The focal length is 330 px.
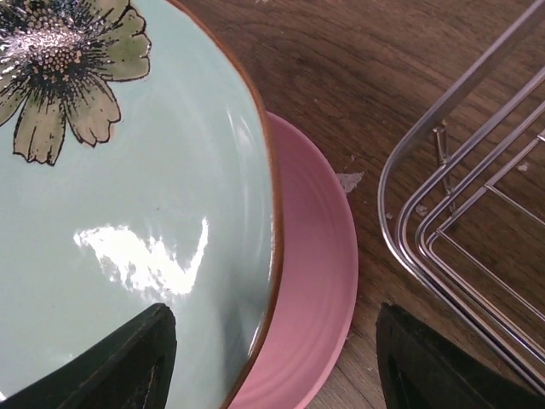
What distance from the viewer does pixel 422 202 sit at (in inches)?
7.10

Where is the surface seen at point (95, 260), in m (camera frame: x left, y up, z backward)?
(0.068, -0.022, -0.129)

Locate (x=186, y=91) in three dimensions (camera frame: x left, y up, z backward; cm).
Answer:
(2.9, 3.8, -11.3)

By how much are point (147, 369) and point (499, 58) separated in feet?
0.73

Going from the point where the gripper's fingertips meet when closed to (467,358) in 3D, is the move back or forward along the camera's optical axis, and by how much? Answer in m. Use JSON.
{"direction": "back", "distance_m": 0.033}

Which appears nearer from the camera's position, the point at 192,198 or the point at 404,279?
the point at 192,198

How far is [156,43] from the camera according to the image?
0.390 ft

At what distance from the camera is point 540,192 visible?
162mm

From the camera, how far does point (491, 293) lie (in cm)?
16.0

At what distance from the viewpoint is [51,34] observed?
0.465ft

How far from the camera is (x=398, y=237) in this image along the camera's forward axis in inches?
6.92

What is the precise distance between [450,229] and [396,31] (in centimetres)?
12.7

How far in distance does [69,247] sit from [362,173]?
0.15 m

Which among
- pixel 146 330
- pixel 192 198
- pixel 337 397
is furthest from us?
pixel 337 397

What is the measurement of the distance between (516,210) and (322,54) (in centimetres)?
14.8

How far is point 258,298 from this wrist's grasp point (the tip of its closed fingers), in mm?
9

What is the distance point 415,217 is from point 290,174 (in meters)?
0.08

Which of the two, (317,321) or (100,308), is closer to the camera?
(100,308)

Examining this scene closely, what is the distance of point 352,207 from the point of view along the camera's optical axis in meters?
0.19

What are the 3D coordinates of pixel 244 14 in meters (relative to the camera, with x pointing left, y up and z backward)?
(0.020, 0.146, -0.255)

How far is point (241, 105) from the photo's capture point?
10.1 cm

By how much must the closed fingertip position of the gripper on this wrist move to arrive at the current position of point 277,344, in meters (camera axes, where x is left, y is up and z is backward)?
(-0.002, -0.045, -0.092)

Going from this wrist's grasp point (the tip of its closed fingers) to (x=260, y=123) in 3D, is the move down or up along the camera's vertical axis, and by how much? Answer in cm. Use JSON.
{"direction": "up", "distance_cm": 5.9}

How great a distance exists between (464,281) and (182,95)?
155mm

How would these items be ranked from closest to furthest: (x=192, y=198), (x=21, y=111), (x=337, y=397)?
1. (x=192, y=198)
2. (x=21, y=111)
3. (x=337, y=397)

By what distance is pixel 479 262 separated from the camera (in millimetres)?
164

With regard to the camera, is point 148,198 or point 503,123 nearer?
point 148,198
